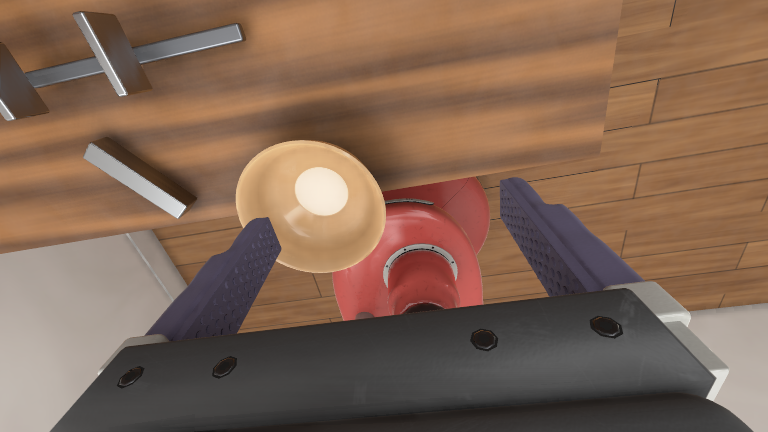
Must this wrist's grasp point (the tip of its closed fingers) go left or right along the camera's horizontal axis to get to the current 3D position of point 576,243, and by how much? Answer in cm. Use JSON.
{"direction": "right", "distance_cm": 5.8}

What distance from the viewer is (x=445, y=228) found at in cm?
65.3

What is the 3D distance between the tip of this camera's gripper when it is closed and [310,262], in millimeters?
162

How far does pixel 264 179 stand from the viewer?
27.5 centimetres

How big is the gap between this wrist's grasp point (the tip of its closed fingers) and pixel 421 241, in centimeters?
52.0

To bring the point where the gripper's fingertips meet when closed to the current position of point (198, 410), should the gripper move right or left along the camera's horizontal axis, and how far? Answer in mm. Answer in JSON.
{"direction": "left", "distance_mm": 32}

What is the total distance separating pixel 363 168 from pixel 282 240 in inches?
4.53

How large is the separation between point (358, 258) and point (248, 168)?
0.12 m

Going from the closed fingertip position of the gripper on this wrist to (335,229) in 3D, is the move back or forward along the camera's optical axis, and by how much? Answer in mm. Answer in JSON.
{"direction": "forward", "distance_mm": 157}

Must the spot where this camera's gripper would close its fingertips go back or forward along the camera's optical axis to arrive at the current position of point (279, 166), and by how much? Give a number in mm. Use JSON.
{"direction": "forward", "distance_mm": 123}

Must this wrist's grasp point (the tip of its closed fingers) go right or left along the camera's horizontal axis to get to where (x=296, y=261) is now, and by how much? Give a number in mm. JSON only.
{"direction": "left", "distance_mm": 81}

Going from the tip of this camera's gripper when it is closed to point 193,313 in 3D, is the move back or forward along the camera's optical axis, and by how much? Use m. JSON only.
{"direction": "back", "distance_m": 0.054}

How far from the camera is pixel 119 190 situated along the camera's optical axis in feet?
1.01

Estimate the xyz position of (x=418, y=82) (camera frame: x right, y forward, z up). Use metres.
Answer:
(0.028, 0.255, 0.109)

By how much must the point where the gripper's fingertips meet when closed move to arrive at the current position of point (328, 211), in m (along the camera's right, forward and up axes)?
(-0.054, 0.155, 0.005)

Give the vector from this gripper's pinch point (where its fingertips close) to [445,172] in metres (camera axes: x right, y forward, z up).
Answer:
(0.058, 0.140, 0.041)

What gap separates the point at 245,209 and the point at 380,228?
115 mm

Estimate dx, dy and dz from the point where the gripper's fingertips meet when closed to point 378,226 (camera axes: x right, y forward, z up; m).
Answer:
(-0.004, 0.116, -0.009)

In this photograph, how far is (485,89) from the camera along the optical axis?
0.26 meters

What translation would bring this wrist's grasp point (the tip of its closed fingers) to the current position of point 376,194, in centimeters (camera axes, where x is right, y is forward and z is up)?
(-0.6, 10.4, 1.8)
